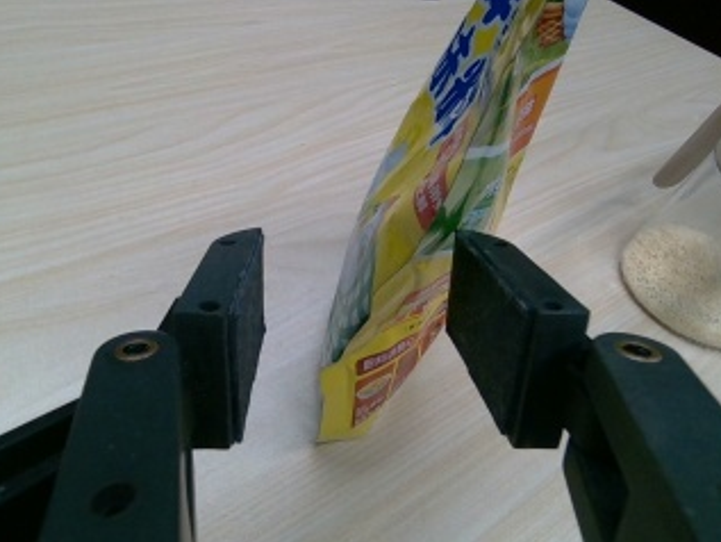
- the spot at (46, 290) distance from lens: 20.2 centimeters
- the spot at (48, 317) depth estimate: 19.4 centimeters
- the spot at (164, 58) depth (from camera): 34.0 centimeters
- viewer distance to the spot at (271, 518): 16.6 centimeters
